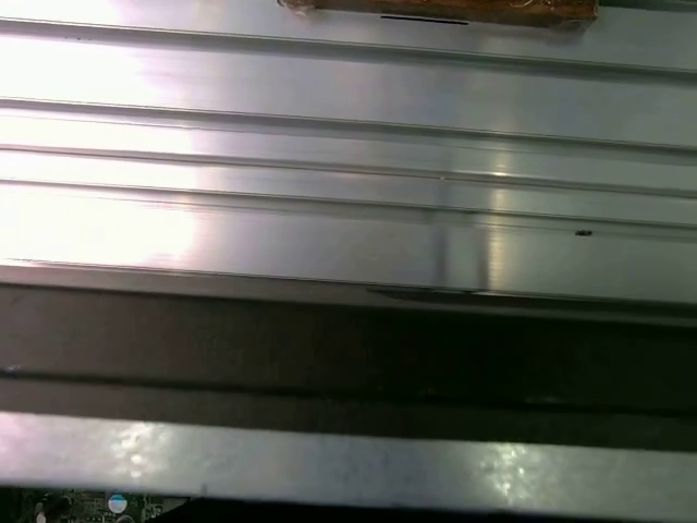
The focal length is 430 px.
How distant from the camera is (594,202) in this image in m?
0.226

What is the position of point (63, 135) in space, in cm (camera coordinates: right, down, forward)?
(-14.4, -6.6, 21.8)

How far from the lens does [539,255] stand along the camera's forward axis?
0.226 metres

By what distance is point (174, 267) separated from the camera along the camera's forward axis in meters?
0.223

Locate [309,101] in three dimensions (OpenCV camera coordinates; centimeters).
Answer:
(-1.8, -8.3, 21.7)

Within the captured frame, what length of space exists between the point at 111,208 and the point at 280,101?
0.337 ft

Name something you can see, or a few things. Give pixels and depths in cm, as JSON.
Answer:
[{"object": "slatted table", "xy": [328, 143], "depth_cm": 22.0}]

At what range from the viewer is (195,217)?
0.731 ft

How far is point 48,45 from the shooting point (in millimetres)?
215

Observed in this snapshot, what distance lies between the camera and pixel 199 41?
0.707ft

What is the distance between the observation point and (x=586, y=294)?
0.227 m

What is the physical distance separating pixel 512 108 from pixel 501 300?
0.099m

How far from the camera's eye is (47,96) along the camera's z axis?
216mm

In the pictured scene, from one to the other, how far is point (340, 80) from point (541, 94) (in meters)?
0.104

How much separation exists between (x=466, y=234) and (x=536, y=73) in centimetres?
8.9
